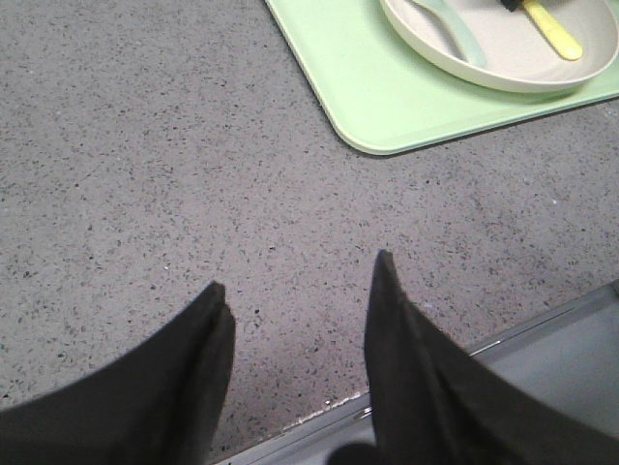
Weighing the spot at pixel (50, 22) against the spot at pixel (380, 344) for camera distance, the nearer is the spot at pixel (380, 344).
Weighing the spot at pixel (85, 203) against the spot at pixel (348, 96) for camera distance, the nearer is the spot at pixel (85, 203).
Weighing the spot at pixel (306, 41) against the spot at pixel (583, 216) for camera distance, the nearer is the spot at pixel (583, 216).
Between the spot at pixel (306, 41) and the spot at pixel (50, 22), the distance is 0.20 m.
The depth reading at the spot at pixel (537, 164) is 0.37 m.
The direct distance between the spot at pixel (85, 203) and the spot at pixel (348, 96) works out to 0.20 m.
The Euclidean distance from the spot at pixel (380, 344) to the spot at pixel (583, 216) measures 0.29 m.
